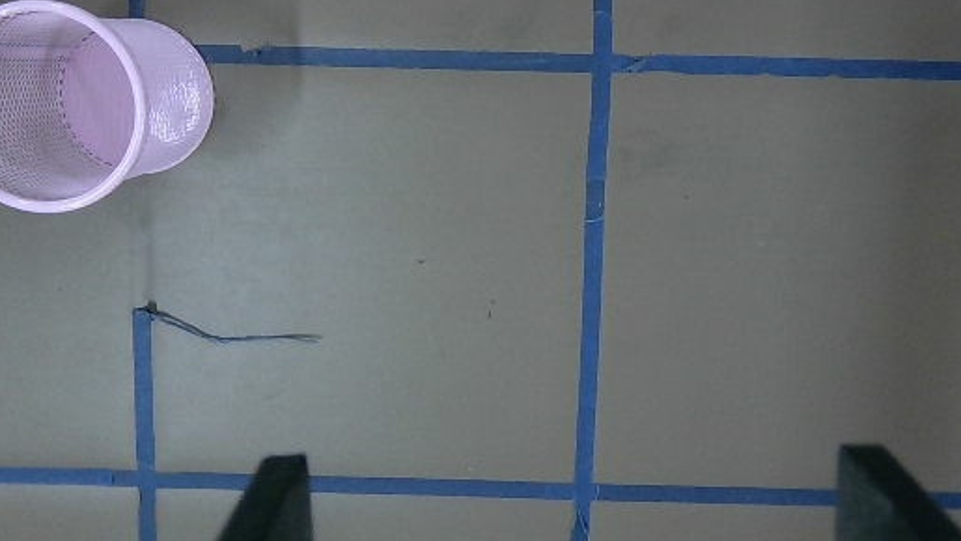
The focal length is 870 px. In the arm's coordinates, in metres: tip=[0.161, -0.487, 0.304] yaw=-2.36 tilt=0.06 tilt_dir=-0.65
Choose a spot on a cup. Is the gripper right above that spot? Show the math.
Cup: pixel (62, 105)
Spot straight below the gripper: (532, 231)
Offset right in the picture ≈ -0.246 m
Offset up in the picture ≈ 0.075 m
Picture right, in the arm's axes = (cos(yaw), sin(yaw)) = (cos(-2.36), sin(-2.36)) = (-0.710, -0.704)
Picture up, in the arm's axes = (-sin(yaw), cos(yaw)) = (0.704, -0.710)
Move = offset right · picture right + offset up · picture up = -0.246 · (-0.710, -0.704) + 0.075 · (0.704, -0.710) = (0.227, 0.120) m
New position = tip + move = (0.161, -0.487) + (0.227, 0.120) = (0.388, -0.367) m
Length of the move = √(0.227² + 0.120²) = 0.257 m
Lined up (within 0.02 m)? 0.257 ≥ 0.02, so no
